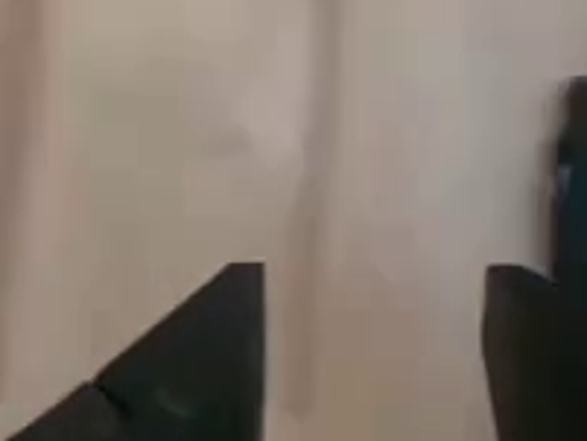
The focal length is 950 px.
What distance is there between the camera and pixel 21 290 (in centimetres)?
15.2

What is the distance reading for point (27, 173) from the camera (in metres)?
0.152

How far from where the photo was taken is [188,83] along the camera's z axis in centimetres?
15.3

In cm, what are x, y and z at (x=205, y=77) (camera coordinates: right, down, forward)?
(-1.4, -2.4, 15.3)

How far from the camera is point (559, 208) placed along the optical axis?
0.152 meters

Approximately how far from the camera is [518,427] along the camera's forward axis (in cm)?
9.3

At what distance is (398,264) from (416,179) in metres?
0.014

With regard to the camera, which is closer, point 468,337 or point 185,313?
point 185,313

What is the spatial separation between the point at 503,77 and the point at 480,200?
2.1 centimetres

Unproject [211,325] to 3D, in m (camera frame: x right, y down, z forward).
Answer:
(-0.007, 0.009, 0.087)

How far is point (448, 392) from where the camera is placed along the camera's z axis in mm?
153

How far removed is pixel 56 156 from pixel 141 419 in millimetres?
91

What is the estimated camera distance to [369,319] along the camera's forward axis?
0.502 feet

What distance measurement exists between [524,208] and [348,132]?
0.102ft

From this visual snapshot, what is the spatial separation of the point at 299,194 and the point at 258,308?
5.8cm

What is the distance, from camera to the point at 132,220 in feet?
0.500

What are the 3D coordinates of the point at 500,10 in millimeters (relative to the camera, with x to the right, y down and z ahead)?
(35, -35, 155)

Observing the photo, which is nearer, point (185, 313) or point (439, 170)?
point (185, 313)

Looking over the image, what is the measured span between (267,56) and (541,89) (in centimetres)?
4.6

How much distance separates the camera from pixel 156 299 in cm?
15.2
